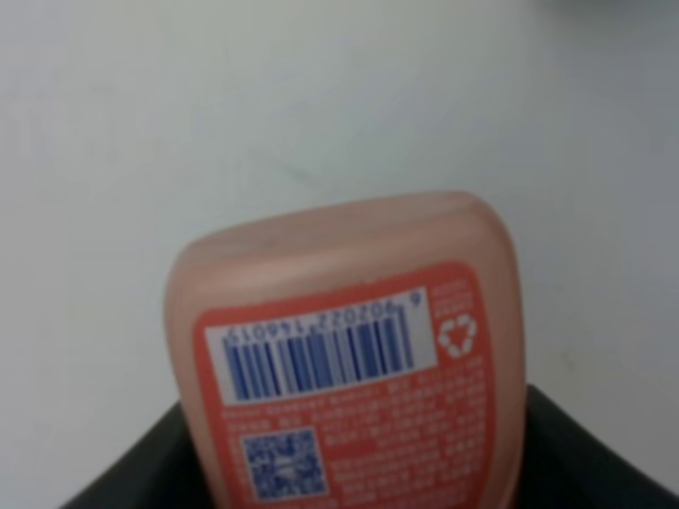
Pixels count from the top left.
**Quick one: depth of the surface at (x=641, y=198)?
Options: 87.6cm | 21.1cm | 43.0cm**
21.1cm

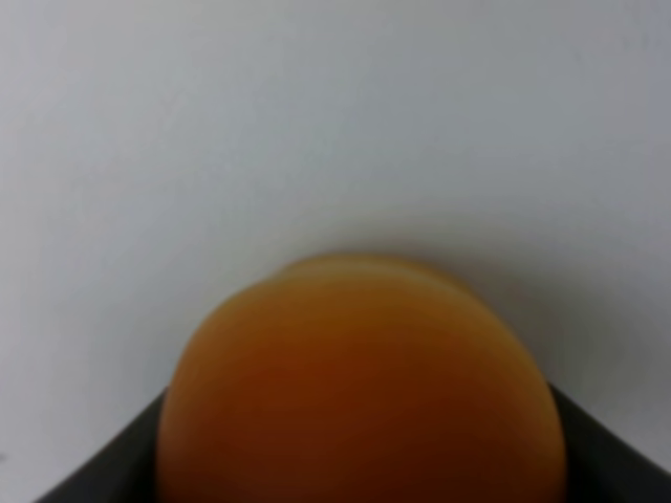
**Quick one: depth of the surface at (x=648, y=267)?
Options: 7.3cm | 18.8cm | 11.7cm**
11.7cm

